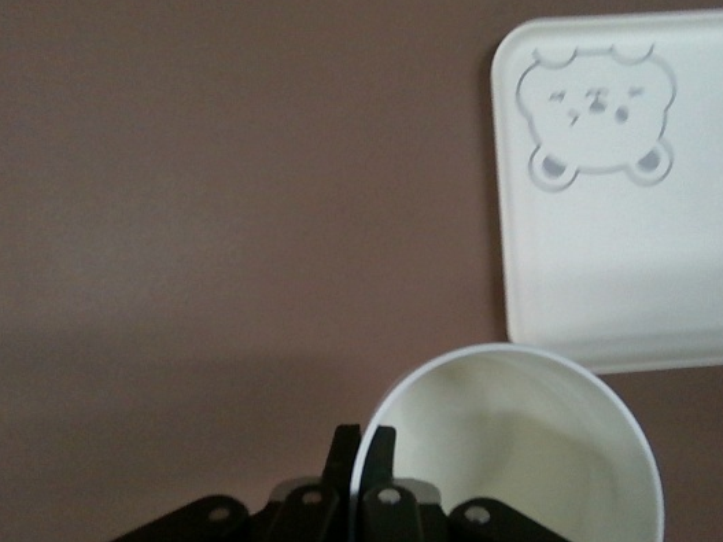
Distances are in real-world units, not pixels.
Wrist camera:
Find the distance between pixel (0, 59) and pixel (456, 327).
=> 0.332m.
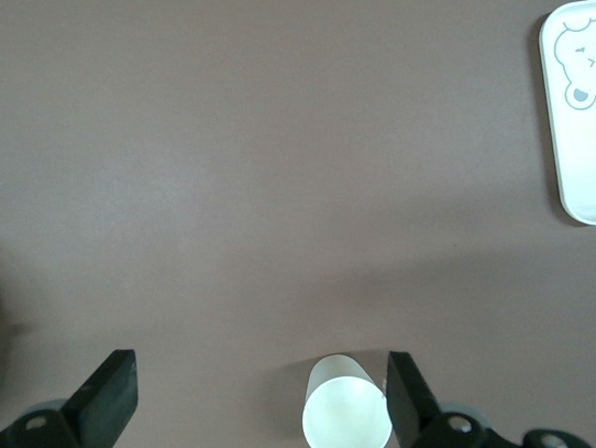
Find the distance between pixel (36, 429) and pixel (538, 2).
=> 0.525m.
